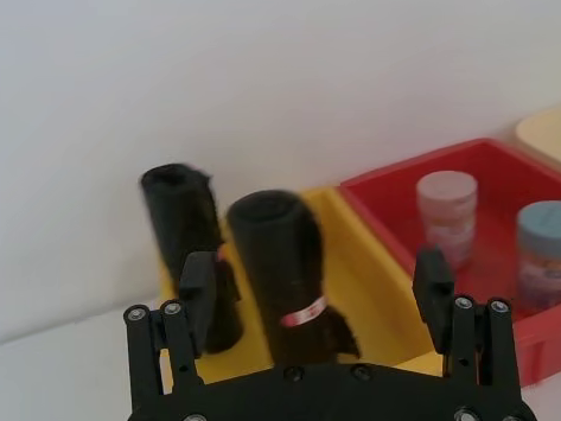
**Camera-to-point at <420, 419> range, in millimetres?**
109

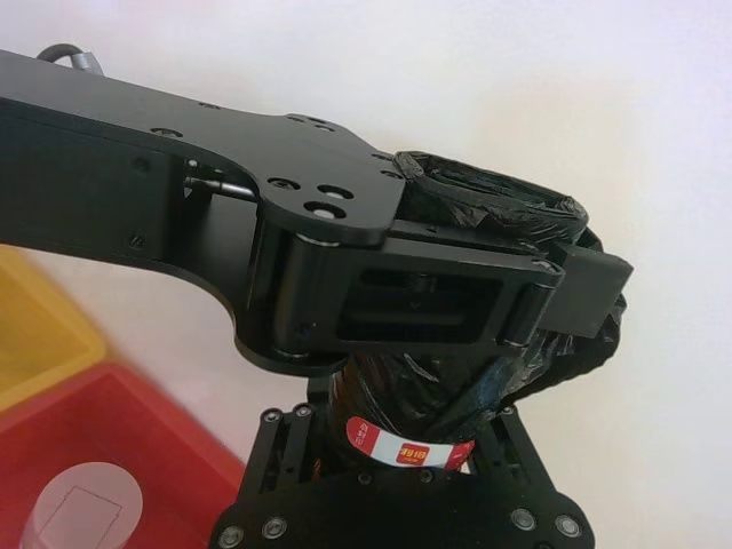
**Camera-to-red-and-white label at pixel <406, 450> range, in millimetres?**
116

